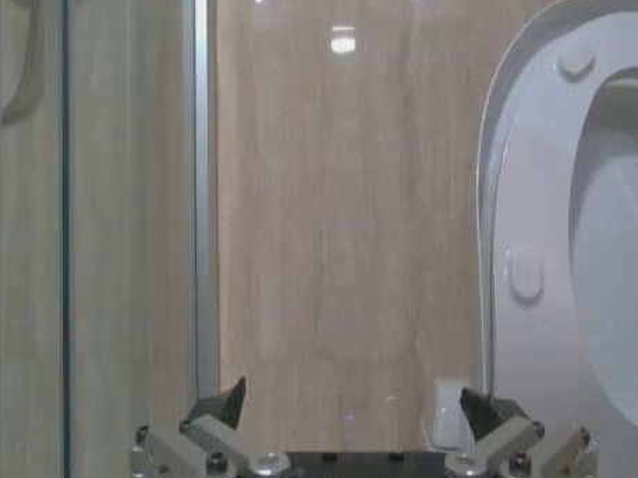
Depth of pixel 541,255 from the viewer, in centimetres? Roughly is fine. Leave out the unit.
46

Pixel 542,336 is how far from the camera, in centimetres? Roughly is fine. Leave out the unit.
44

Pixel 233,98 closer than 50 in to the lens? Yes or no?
yes

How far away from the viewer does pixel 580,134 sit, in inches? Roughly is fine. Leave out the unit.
19

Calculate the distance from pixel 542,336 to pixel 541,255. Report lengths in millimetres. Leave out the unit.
63

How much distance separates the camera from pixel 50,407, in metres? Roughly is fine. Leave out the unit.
0.40

